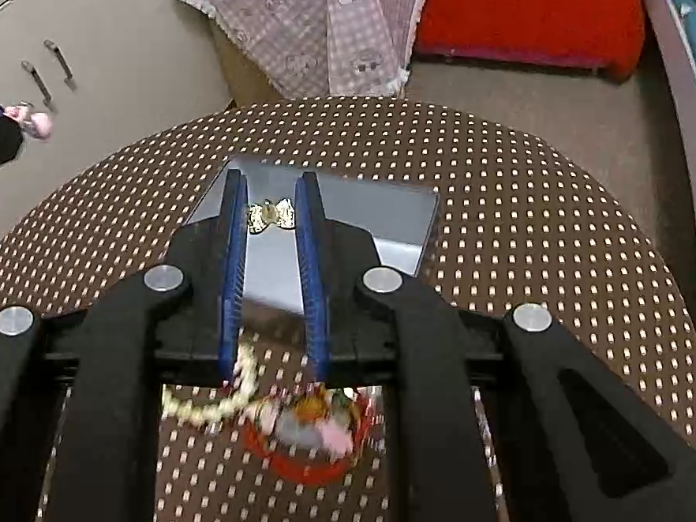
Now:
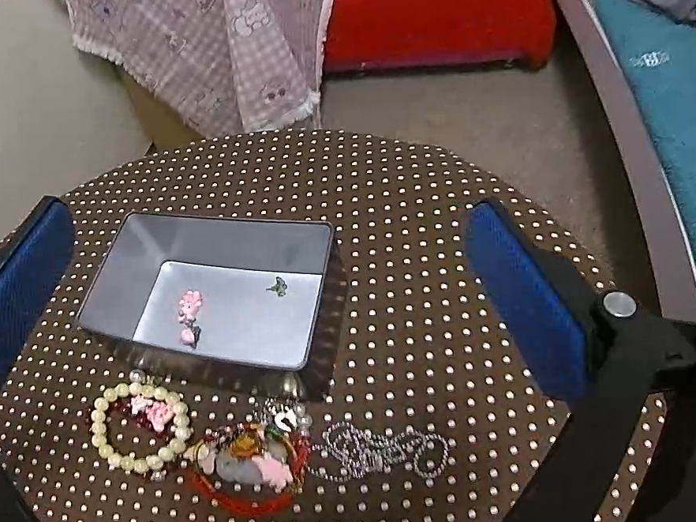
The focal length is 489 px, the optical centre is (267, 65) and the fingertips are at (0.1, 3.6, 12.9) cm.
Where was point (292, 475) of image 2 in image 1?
[352, 445]
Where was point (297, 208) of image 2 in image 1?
[394, 176]
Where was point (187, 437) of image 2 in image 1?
[251, 393]
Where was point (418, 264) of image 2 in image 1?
[507, 249]
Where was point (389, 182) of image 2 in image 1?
[487, 163]
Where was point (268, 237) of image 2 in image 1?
[373, 196]
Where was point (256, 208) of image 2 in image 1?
[353, 171]
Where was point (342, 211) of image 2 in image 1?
[438, 185]
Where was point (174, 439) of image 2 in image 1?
[237, 393]
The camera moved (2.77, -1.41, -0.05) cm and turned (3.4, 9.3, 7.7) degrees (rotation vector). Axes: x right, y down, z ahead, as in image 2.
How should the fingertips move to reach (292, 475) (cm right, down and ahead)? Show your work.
Match in image 1: (352, 445)
Lens distortion: too large to triangulate
Depth ≈ 19.4 cm
Right of the camera ≈ 1.4 cm
Down from the camera ≈ 22.2 cm
From the fingertips = (right, down, depth) − fingertips = (1.4, 22.2, 19.4) − (0.1, 3.6, 12.9) = (1.3, 18.6, 6.5) cm
Between the fingers? no
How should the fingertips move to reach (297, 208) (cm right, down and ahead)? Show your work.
Match in image 1: (394, 176)
Lens distortion: too large to triangulate
Depth ≈ 36.8 cm
Right of the camera ≈ 2.3 cm
Down from the camera ≈ 11.1 cm
From the fingertips = (right, down, depth) − fingertips = (2.3, 11.1, 36.8) − (0.1, 3.6, 12.9) = (2.2, 7.5, 23.9) cm
Between the fingers? no
